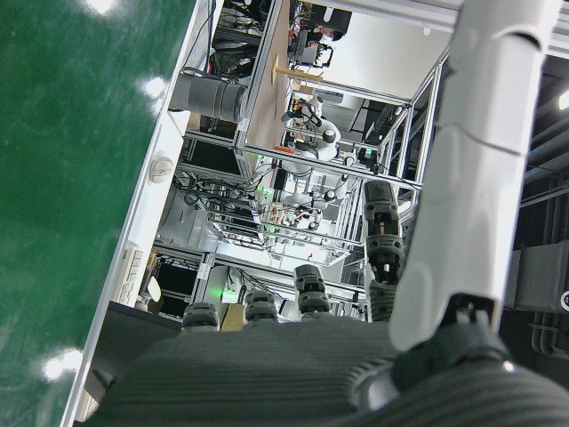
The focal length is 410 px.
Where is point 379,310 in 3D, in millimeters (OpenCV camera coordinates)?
(37, 37, 165)

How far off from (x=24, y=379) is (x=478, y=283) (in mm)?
197

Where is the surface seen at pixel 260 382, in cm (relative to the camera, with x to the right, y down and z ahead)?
(-0.5, 3.2, 7.8)

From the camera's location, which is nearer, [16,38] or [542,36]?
[542,36]

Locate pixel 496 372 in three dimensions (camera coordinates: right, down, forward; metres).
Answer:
(0.030, 0.022, 0.059)

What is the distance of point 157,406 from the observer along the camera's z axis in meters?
0.073

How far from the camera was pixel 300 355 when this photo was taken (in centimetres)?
8.7

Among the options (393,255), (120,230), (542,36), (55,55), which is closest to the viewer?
(542,36)

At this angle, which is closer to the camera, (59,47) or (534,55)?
(534,55)

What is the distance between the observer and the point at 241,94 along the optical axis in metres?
0.790

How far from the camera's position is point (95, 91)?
184 millimetres

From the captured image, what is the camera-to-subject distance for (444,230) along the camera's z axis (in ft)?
0.228

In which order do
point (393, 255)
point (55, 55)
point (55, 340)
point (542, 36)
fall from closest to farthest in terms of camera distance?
point (542, 36), point (55, 55), point (393, 255), point (55, 340)

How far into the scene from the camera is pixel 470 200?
0.068m

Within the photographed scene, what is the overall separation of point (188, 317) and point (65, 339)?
71 millimetres

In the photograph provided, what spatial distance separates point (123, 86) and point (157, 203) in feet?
3.216

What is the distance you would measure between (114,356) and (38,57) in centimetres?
46.0

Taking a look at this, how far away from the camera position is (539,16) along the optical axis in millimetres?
68

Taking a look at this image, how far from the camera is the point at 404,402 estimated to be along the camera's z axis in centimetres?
6.0

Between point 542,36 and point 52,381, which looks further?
point 52,381

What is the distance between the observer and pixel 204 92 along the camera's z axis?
0.791m

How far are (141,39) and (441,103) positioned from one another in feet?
0.628

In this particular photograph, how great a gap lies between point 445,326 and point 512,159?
1.15 inches
